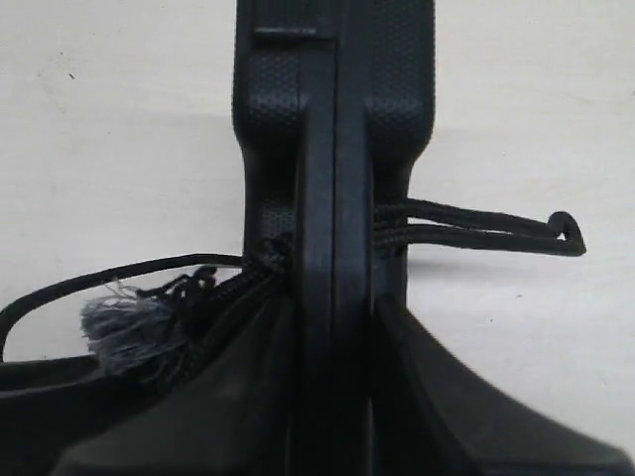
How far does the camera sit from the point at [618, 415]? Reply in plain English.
It's roughly 328 millimeters from the lens.
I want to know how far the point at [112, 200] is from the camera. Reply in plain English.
Looks like 351 millimeters.
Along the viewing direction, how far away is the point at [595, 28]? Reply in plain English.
The depth is 389 millimeters.
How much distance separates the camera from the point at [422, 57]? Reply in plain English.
Looks like 125 millimeters.
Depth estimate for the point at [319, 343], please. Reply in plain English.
Roughly 92 millimeters.
